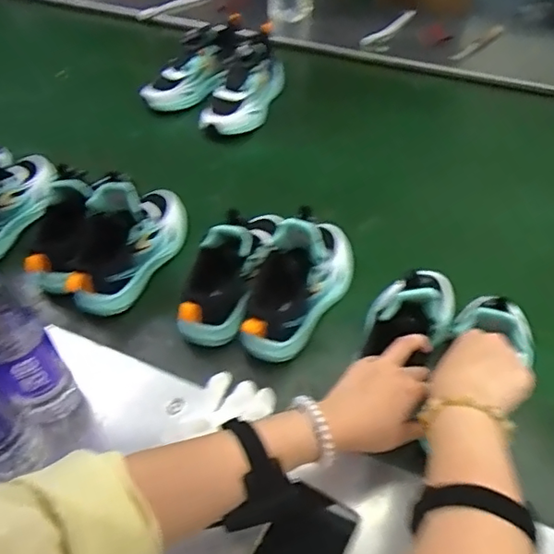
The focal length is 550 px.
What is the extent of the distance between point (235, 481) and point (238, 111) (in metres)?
0.64

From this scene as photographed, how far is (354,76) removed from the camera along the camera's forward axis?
1.03 m

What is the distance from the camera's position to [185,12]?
47.16 inches

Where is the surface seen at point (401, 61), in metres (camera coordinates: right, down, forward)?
(0.238, -0.415, 1.060)

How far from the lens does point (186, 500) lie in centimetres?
42.7

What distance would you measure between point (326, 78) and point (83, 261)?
0.60m

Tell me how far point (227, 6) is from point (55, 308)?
814 millimetres

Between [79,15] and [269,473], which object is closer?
[269,473]

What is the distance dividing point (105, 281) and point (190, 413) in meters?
0.20

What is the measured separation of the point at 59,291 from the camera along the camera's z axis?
2.358ft

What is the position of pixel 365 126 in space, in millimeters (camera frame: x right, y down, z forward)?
(152, -259, 951)

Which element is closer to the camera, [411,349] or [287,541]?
[287,541]

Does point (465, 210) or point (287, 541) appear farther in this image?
point (465, 210)

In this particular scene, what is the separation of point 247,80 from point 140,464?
27.25 inches

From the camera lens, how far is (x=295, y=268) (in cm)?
64.6

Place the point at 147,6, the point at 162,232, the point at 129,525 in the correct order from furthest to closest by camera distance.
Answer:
the point at 147,6
the point at 162,232
the point at 129,525

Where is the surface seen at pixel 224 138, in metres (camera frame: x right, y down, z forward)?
(-0.088, -0.233, 0.922)

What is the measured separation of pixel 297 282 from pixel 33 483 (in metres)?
0.35

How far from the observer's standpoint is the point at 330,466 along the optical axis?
582 millimetres

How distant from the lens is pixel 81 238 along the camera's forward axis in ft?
2.29

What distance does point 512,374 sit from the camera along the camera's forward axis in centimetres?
46.7

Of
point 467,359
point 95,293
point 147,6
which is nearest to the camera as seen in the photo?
point 467,359

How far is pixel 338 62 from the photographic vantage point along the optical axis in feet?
3.46
